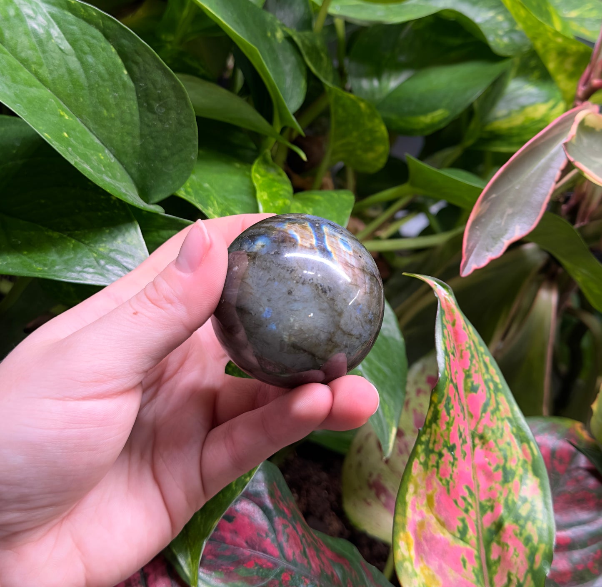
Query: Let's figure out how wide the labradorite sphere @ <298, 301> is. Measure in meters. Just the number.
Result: 0.052
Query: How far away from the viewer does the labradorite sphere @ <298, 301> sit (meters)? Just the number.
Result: 0.206
